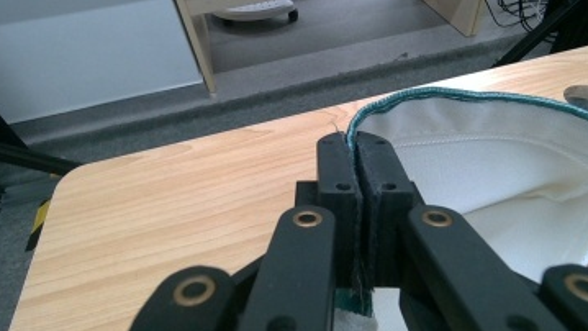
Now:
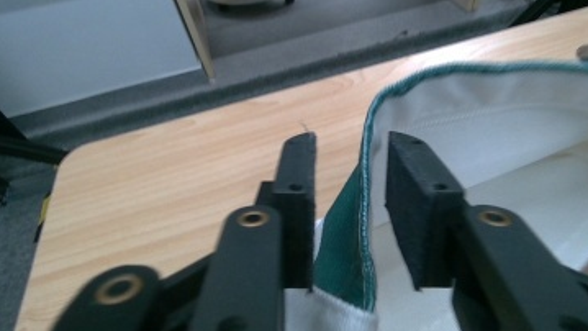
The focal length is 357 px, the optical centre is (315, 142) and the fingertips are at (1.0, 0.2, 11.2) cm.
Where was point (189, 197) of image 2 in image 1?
[181, 223]
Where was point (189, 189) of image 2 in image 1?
[181, 215]
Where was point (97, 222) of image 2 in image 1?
[88, 245]
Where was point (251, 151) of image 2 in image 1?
[244, 180]
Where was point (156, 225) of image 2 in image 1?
[147, 250]
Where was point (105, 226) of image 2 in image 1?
[96, 250]
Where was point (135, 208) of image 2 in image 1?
[127, 233]
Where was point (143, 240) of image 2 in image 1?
[134, 265]
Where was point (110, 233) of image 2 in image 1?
[101, 257]
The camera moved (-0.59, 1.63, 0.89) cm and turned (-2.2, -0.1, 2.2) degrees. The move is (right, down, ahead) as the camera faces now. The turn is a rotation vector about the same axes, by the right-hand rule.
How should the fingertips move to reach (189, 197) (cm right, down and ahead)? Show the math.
In image 1: (181, 223)
Lens distortion: small
Corrected for the turn = (181, 223) rotated by (2.2, 0.1, -2.2) degrees = (186, 214)
Parallax in y = 214 - 197 = 17 px
Pixels from centre = 214 - 142 = 72 px
Depth = (focal length * move down - pixels from centre * move ahead) / parallax = (357 * 1.63 - 72 * 0.89) / 17 = (581.91 - 64.08) / 17 = 517.83 / 17 = 30.5 cm
Right of the camera = (x - centre x) * depth / focal length = (189 - 315) * 30.5 / 357 = -10.8 cm
Down from the camera = (y - centre y) * depth / focal length = (197 - 142) * 30.5 / 357 = 4.7 cm
Offset = (right, down, depth) - fingertips = (-10.8, 4.7, 30.5) - (1.0, 0.2, 11.2) = (-11.8, 4.5, 19.3) cm
Would closing now pinch that exact spot? no
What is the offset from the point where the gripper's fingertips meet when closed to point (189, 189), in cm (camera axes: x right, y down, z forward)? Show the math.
In image 1: (181, 215)
Lens distortion: small
Corrected for the turn = (181, 215) rotated by (2.2, 0.1, -2.2) degrees = (185, 206)
Parallax in y = 206 - 189 = 17 px
Pixels from centre = 206 - 142 = 64 px
Depth = (focal length * move down - pixels from centre * move ahead) / parallax = (357 * 1.63 - 64 * 0.89) / 17 = (581.91 - 56.96) / 17 = 524.95 / 17 = 30.9 cm
Right of the camera = (x - centre x) * depth / focal length = (189 - 315) * 30.9 / 357 = -10.9 cm
Down from the camera = (y - centre y) * depth / focal length = (189 - 142) * 30.9 / 357 = 4.1 cm
Offset = (right, down, depth) - fingertips = (-10.9, 4.1, 30.9) - (1.0, 0.2, 11.2) = (-11.9, 3.9, 19.7) cm
Would closing now pinch that exact spot? no
